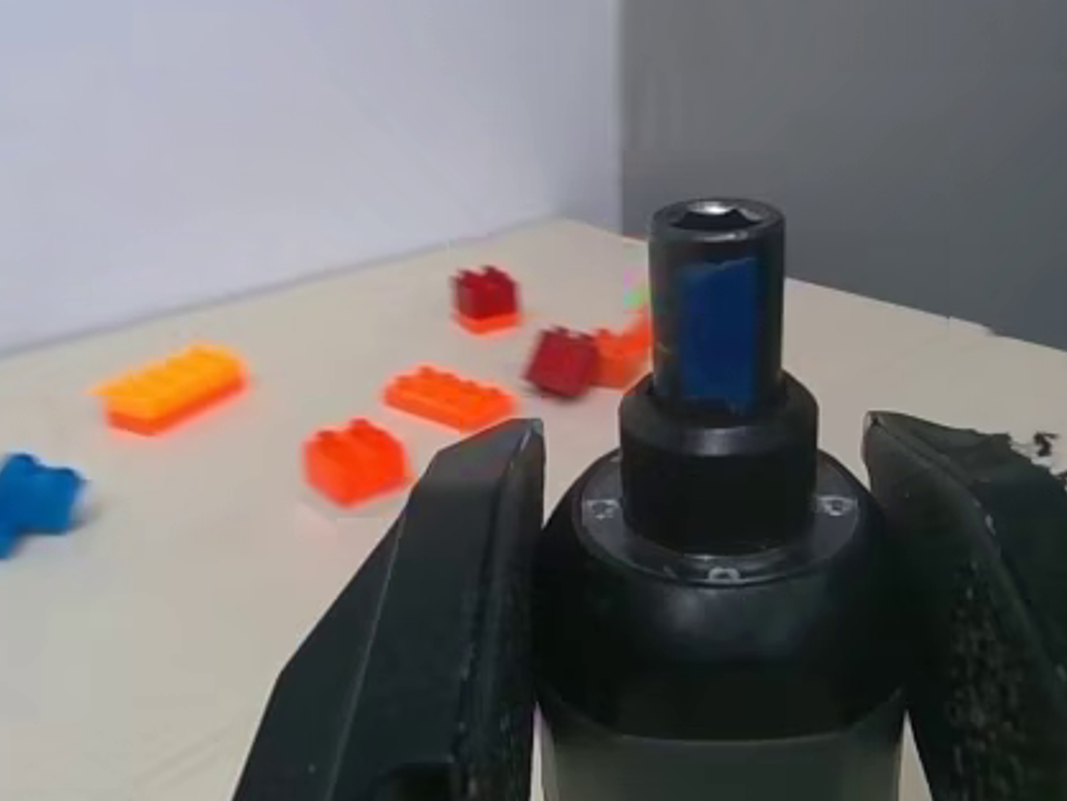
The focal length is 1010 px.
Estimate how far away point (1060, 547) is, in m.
0.068
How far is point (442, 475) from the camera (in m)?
0.080
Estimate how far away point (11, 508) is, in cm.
38.3
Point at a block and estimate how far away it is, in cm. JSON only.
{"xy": [172, 391], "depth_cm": 50.2}
